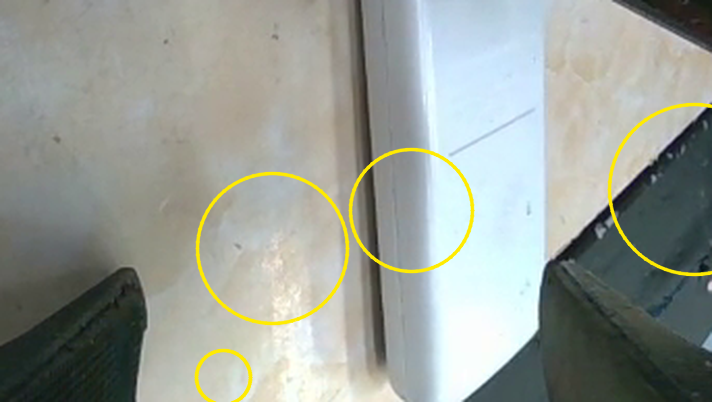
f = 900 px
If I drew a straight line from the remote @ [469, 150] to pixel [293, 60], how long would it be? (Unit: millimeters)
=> 47 mm.
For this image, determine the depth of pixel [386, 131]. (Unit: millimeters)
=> 187 mm.
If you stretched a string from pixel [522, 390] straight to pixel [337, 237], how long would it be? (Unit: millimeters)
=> 118 mm.
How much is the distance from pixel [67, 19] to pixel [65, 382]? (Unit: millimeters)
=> 56 mm.
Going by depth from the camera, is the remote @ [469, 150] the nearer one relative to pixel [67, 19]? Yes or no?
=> No.
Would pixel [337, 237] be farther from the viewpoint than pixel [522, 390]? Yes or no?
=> No.
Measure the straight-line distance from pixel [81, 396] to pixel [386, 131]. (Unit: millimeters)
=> 94 mm.
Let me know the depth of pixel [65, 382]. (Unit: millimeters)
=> 104 mm.
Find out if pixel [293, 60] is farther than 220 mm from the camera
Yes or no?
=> No.
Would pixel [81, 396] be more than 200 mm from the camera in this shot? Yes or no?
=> No.
